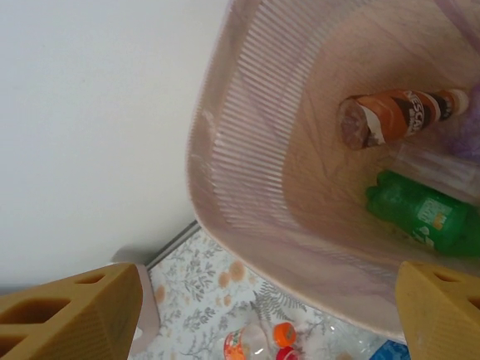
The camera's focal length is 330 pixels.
Comparing the green bottle at (432, 219) with the bin at (249, 169), which one lies farther from the fingertips of the gripper?
=> The green bottle.
Which lateral side of the fingertips, as seen in the photo, is the brown bottle at (399, 115) on?
=> Right.
is the green bottle at (432, 219) down or up from the brown bottle at (399, 115) in the frame
=> Down.
Does pushing the gripper 20 cm ahead make its fingertips overshoot the brown bottle at (399, 115)?
=> Nope.
